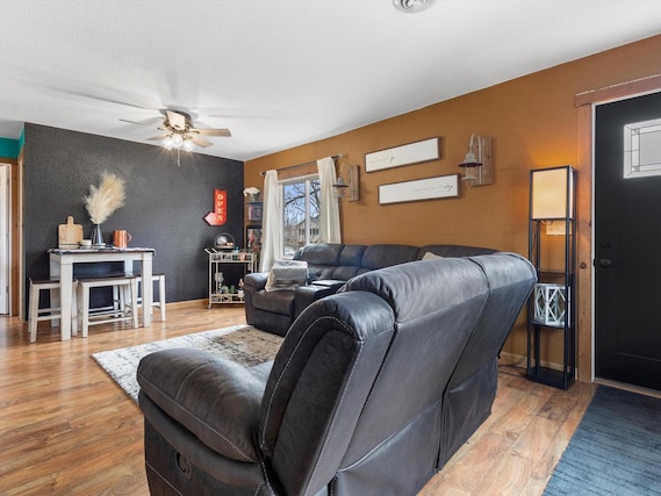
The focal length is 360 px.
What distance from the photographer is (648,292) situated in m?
2.46

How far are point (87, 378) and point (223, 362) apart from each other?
2144mm

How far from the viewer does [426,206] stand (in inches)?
147

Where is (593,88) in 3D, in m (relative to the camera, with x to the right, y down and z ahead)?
(1.93, -1.17, 2.64)

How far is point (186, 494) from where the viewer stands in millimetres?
1155

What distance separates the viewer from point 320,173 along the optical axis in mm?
4840

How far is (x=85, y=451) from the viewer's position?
178 cm

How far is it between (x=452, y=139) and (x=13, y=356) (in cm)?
447

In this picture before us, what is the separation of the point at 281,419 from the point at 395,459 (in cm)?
59

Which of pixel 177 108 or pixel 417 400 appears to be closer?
pixel 417 400

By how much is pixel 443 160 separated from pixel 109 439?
3392 millimetres

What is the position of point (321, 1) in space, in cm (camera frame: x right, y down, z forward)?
(-5, -144, 210)

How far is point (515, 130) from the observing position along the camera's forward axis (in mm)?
3049

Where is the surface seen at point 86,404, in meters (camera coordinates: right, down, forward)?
(-1.53, 0.98, 2.26)

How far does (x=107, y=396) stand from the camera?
2.37 metres

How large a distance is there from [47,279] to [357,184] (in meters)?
3.88

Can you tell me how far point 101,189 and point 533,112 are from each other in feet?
15.9

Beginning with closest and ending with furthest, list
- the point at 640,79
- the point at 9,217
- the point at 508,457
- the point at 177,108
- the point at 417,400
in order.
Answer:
the point at 417,400 → the point at 508,457 → the point at 640,79 → the point at 177,108 → the point at 9,217

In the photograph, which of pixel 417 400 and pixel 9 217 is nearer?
pixel 417 400

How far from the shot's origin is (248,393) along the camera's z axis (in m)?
1.02

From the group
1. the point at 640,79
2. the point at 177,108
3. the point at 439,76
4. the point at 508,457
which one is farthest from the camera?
the point at 177,108

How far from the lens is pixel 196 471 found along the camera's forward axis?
1.10 metres

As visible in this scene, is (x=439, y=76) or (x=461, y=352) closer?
(x=461, y=352)
